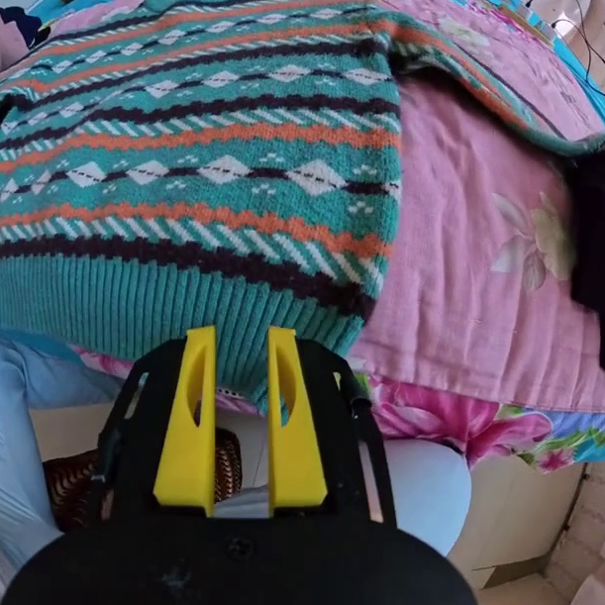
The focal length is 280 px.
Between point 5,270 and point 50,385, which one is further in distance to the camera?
point 50,385

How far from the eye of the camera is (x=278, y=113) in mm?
229

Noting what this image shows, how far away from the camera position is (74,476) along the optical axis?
24.1 cm

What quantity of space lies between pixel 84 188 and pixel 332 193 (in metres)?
0.24

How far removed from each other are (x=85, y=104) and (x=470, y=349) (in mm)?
517

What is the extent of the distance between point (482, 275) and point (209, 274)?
228 millimetres

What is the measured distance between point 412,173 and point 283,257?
143mm

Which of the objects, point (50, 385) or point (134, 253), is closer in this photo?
point (134, 253)

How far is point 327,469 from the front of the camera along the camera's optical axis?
63 mm

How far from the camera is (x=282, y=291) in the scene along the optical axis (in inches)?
7.82

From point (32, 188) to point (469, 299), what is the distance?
18.52 inches

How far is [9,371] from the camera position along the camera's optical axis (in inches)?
9.60

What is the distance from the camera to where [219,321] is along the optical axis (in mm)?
198

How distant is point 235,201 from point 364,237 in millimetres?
103

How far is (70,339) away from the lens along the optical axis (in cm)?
20.7

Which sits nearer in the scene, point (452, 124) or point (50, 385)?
point (452, 124)

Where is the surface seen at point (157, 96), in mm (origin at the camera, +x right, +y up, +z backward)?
(-150, 243, -239)

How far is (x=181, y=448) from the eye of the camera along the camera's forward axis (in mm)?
60

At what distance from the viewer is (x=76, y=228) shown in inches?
7.81

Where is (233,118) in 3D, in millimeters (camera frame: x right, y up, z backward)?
(-58, 179, -229)

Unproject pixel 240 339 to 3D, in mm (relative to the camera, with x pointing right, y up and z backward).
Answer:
(-46, -27, -198)
